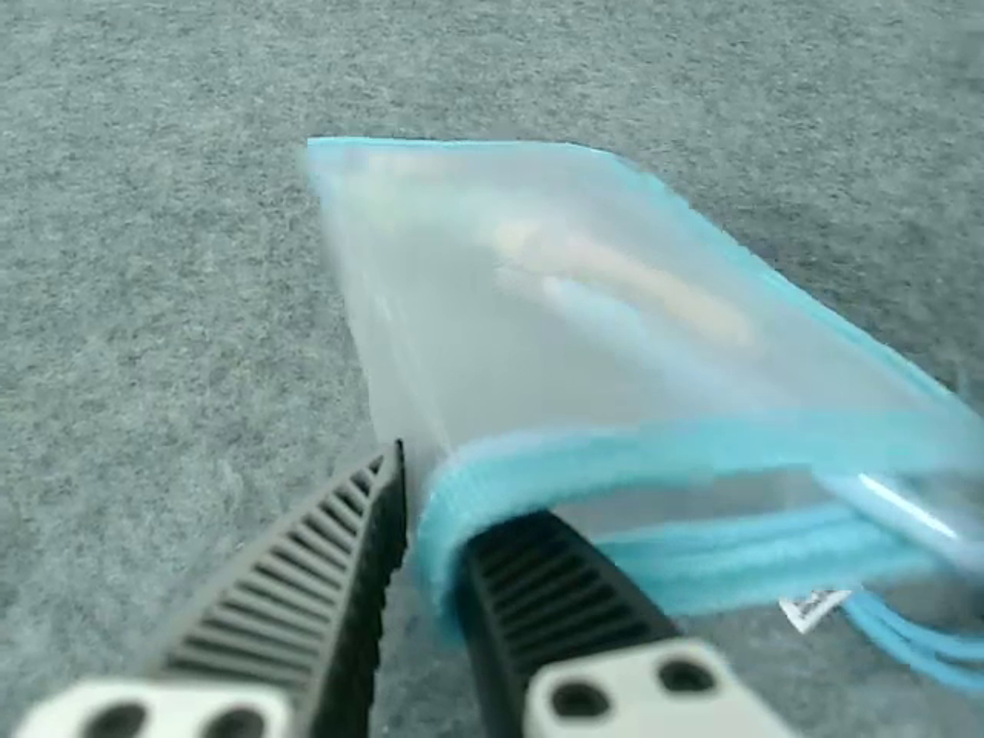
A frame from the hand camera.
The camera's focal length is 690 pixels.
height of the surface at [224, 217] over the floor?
Approx. 0.0 inches.
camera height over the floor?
Approx. 7.4 inches.
